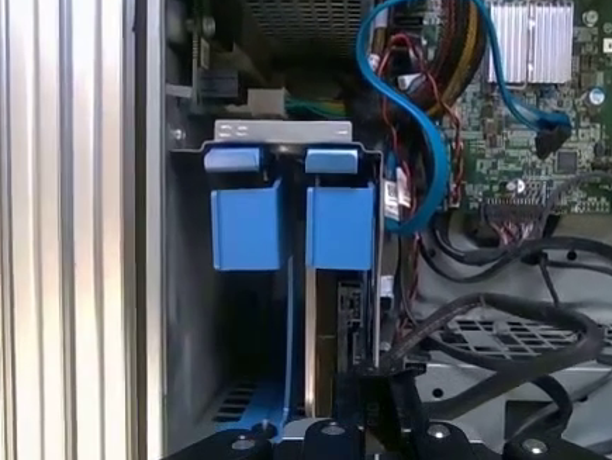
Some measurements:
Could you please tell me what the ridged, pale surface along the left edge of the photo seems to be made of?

Metal, by its look

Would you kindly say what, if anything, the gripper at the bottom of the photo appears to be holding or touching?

The gripper does not clearly appear to be holding anything, though its tips are partly out of view.

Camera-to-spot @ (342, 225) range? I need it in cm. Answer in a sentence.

The camera is separated from the spot @ (342, 225) by 17.8cm.

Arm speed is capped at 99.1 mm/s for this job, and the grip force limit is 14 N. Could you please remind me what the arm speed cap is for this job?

99.1 mm/s

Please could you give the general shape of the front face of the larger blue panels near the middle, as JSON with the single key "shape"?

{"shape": "rectangular"}

